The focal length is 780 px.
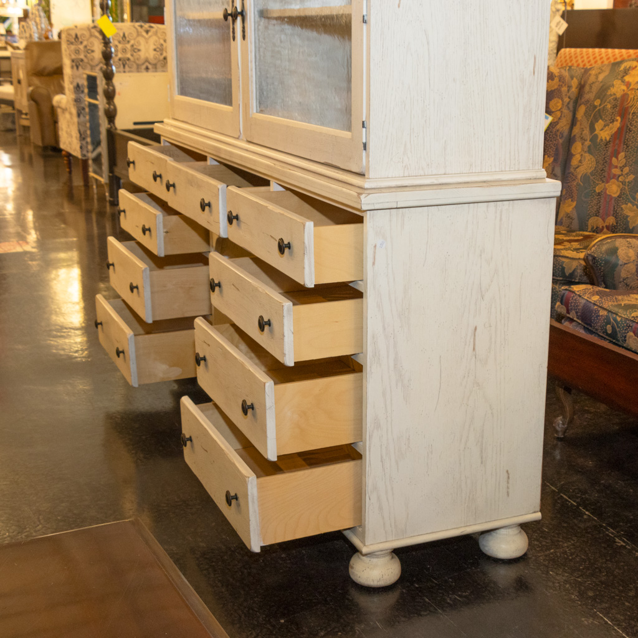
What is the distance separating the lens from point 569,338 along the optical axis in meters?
2.06

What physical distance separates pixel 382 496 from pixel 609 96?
5.98 feet

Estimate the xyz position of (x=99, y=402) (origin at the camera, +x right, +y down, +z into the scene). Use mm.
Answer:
(-690, 263, 2445)

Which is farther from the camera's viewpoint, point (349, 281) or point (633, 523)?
point (633, 523)

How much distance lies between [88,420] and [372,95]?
146 cm

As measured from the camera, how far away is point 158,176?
87.0 inches

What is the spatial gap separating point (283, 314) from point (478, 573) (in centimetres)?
69

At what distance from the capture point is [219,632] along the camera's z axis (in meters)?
0.68

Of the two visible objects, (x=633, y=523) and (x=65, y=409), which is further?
(x=65, y=409)

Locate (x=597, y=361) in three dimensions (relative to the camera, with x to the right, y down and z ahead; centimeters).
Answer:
(71, 11, 198)

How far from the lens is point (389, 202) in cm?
131

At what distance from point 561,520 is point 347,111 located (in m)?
1.04

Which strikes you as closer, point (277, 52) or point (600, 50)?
point (277, 52)

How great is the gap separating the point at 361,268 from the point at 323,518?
1.58 ft

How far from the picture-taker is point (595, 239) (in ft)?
7.23

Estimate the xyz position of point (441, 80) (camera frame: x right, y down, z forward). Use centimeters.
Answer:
(21, -41, 133)

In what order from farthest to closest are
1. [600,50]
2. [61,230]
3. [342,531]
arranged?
[61,230] > [600,50] > [342,531]

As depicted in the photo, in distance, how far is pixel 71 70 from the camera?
6191 mm

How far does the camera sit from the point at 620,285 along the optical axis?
83.0 inches

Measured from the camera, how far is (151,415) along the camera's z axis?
238 cm

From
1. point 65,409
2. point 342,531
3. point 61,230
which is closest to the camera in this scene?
point 342,531

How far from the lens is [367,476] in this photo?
1.44m

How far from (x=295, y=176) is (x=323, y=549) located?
791 mm
